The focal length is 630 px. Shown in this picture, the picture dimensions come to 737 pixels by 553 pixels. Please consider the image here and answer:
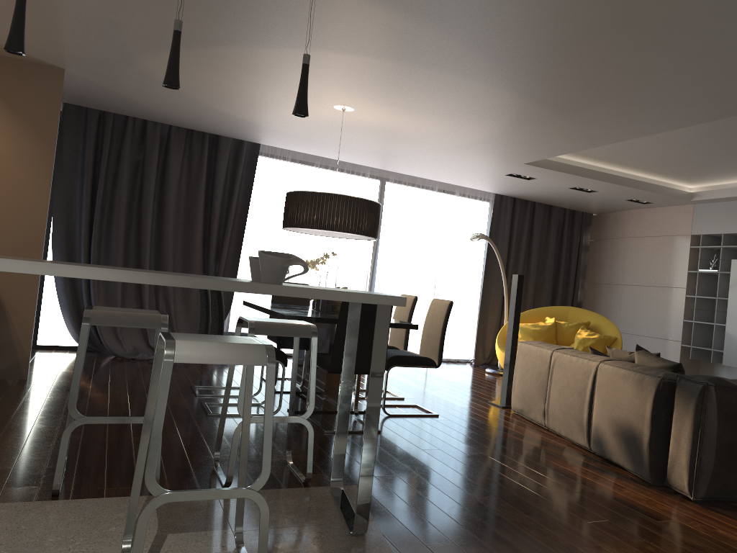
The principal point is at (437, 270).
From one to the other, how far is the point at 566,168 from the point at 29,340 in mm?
5425

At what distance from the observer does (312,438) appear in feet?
10.4

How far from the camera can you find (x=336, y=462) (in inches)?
125

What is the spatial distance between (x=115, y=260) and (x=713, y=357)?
274 inches

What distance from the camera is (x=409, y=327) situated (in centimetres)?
486

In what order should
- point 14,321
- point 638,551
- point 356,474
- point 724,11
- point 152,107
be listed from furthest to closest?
point 152,107 > point 14,321 > point 356,474 > point 724,11 > point 638,551

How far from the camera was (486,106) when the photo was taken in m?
4.92

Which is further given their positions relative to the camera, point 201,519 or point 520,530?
point 520,530

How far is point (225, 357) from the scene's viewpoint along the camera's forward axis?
2034mm

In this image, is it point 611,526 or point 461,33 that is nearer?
point 611,526

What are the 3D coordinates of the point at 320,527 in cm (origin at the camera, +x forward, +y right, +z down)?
(266, -49, 108)

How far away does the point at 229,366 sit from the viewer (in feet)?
11.0

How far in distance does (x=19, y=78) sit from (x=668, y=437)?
17.8 ft

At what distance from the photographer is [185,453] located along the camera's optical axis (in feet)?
11.5

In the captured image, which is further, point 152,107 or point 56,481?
point 152,107

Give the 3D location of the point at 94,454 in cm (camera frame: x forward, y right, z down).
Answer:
(332, -180, 97)

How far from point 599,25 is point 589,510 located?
8.23ft

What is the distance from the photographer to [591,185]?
25.3 ft

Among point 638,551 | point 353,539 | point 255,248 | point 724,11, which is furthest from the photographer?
point 255,248

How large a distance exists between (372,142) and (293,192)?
1748mm

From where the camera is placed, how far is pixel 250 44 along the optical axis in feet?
13.5

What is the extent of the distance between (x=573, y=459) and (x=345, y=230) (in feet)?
7.91

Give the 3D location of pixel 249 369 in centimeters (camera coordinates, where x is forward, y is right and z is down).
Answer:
(240, -72, 37)
